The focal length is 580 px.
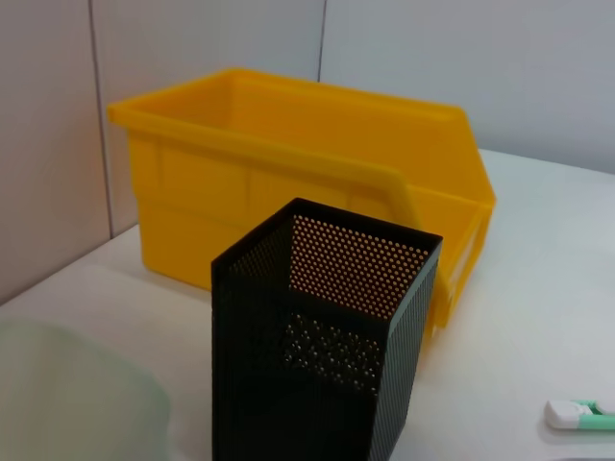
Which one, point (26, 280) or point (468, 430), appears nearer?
point (468, 430)

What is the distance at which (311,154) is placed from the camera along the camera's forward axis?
295 mm

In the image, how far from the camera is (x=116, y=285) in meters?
0.391

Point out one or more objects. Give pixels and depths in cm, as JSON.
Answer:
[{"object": "pen holder", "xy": [323, 347], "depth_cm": 20.8}, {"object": "yellow bin", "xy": [308, 181], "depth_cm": 30.5}]

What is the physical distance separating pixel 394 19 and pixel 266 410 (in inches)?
23.12

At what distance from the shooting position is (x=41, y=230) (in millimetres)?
381

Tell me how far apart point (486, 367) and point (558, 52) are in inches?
17.80

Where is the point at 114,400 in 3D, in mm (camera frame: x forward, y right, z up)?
(300, -94, -85)

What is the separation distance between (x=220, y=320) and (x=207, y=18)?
1.134 ft

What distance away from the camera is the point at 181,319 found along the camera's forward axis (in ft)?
1.194

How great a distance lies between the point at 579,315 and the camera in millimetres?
397

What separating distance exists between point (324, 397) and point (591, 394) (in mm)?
191

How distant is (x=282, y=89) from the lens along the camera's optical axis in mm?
433

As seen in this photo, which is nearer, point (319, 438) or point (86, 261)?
point (319, 438)

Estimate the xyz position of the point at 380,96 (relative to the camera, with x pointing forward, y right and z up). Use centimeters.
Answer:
(40.8, 5.5, 9.5)

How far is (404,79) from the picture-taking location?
28.75 inches

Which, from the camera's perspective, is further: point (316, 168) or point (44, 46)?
point (44, 46)

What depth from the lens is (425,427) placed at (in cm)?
29.8
